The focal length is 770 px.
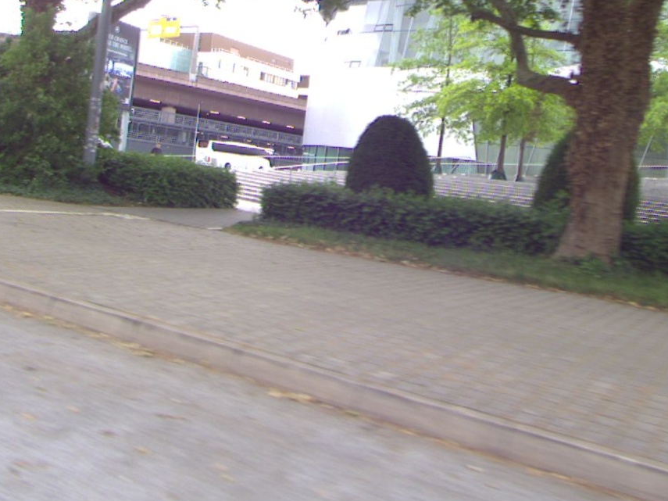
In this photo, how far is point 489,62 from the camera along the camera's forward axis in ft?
129

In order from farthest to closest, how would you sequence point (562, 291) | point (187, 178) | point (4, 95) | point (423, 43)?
1. point (423, 43)
2. point (187, 178)
3. point (4, 95)
4. point (562, 291)

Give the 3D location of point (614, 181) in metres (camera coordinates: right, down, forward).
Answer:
(4.46, -1.06, 12.28)

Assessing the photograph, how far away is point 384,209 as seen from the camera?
49.1ft

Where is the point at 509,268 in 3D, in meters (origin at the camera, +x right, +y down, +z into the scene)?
(2.79, 0.26, 12.39)

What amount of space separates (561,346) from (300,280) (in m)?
3.31

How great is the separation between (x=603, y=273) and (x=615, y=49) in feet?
11.2

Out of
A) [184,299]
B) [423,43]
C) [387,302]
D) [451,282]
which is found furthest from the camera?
[423,43]

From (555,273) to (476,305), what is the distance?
3.74 metres

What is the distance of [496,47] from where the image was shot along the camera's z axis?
126ft

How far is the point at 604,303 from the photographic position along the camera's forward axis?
10.8 m

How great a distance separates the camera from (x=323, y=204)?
51.0ft

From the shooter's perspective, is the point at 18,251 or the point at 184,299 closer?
the point at 184,299

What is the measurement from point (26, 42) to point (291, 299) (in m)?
12.5

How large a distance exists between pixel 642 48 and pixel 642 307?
5095 mm

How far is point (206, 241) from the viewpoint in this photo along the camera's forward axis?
12.2 m

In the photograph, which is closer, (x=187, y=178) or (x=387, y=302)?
(x=387, y=302)

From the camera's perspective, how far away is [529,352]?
261 inches

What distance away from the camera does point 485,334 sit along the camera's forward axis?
708 centimetres

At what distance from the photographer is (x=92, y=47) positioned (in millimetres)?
18931

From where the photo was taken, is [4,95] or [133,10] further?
[133,10]

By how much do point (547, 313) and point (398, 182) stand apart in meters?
7.25

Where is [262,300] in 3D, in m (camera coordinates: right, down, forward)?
(-0.69, 0.46, 7.50)
